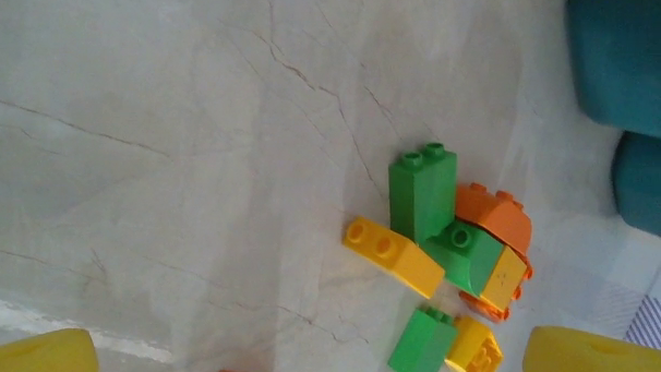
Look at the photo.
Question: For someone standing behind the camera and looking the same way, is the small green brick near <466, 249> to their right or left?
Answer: right

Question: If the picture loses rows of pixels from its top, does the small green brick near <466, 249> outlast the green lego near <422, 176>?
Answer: yes

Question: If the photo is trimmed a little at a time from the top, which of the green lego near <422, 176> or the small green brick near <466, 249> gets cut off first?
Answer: the green lego

